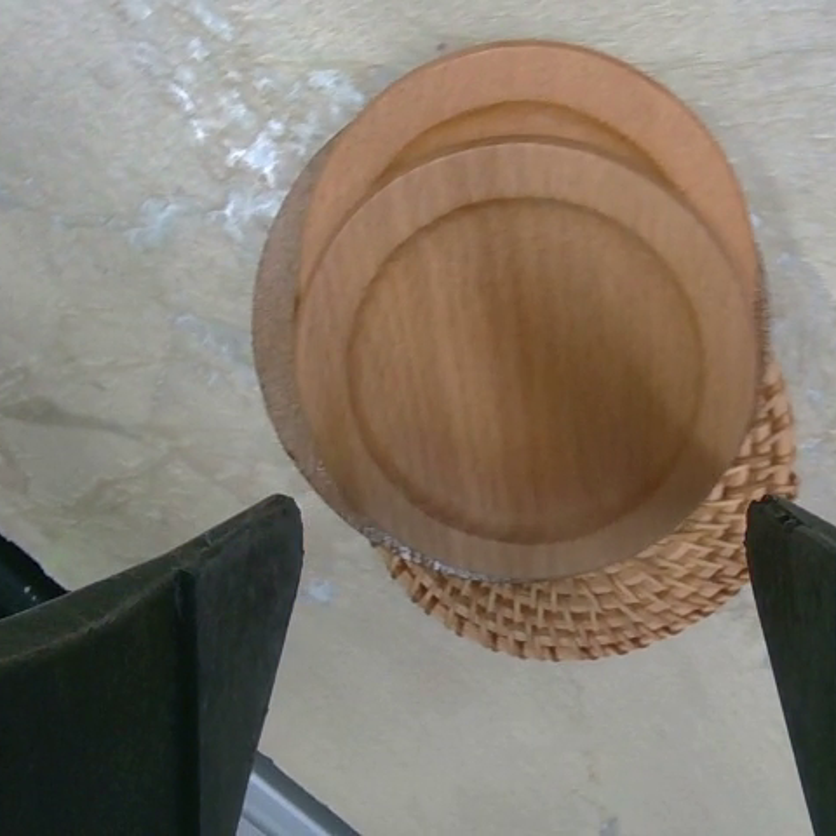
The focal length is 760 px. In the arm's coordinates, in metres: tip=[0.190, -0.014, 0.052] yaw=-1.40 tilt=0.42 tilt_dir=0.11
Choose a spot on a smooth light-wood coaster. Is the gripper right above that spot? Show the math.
Smooth light-wood coaster: pixel (525, 391)
Where the gripper would land: (522, 490)
Gap right in the image: about 0.001 m
Gap up in the image: about 0.022 m
Image right, in the arm's axes = (cos(yaw), sin(yaw)) = (cos(-1.40), sin(-1.40)) = (0.170, -0.985)
Image up, in the arm's axes = (-sin(yaw), cos(yaw)) = (0.985, 0.170)
Move = gap right * image right + gap up * image up = 0.001 * (0.170, -0.985) + 0.022 * (0.985, 0.170) = (0.022, 0.003) m
Target = tip + move = (0.190, -0.014) + (0.022, 0.003) = (0.212, -0.011) m
Length of the move = sqrt(0.022^2 + 0.003^2) = 0.022 m
Lined up (within 0.02 m)? 0.022 >= 0.02, so no
